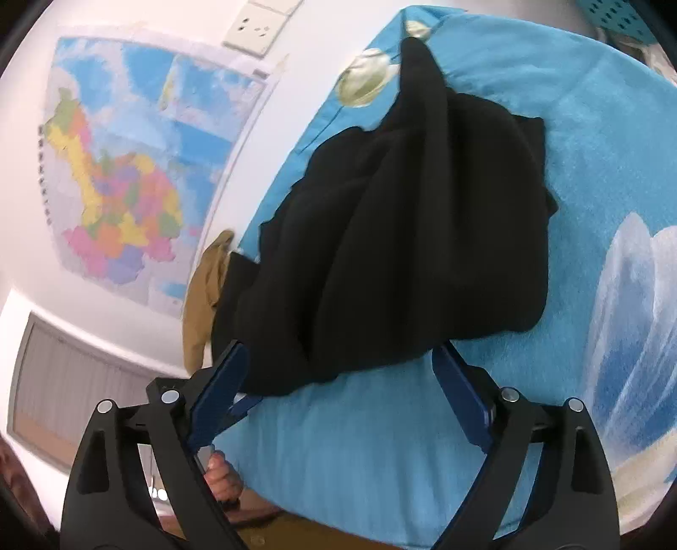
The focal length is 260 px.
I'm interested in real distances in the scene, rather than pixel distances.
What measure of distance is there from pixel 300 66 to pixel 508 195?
1.598ft

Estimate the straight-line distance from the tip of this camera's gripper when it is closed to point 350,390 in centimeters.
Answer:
9.2

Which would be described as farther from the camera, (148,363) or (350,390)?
(148,363)

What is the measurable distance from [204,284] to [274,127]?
386 mm

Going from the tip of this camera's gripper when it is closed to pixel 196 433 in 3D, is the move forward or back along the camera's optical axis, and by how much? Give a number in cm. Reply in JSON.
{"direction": "back", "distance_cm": 7.0}

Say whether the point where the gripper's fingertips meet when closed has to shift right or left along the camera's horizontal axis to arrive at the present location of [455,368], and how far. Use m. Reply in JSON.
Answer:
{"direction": "right", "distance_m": 0.043}

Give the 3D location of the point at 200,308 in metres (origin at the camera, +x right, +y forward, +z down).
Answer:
(-0.315, 0.531, 0.083)

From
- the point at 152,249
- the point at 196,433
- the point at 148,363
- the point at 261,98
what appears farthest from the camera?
the point at 148,363

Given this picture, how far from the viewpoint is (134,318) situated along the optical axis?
3.387 feet

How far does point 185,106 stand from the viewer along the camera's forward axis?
0.405 metres

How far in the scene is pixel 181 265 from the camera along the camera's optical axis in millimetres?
784

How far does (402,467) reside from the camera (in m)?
0.125

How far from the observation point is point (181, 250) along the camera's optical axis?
731 millimetres

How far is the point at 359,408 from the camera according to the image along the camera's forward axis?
18.0 centimetres

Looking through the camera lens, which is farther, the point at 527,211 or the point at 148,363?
the point at 148,363

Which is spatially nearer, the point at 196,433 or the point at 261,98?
the point at 196,433

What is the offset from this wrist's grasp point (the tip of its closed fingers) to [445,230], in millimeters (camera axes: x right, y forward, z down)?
(45, -23, -55)

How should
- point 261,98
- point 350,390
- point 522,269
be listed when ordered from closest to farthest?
1. point 522,269
2. point 350,390
3. point 261,98

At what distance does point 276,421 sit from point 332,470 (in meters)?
0.137

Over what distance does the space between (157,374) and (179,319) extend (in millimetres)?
841

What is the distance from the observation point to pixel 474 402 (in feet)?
0.230

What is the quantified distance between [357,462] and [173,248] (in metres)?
0.817

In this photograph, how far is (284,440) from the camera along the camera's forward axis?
249 mm

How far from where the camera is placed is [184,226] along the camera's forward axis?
661 mm

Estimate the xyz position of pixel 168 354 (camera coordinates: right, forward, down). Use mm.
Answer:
(-1116, 1382, 538)

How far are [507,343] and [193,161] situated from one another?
66.6 centimetres

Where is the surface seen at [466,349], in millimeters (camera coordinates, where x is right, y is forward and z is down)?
(70, 128, 43)
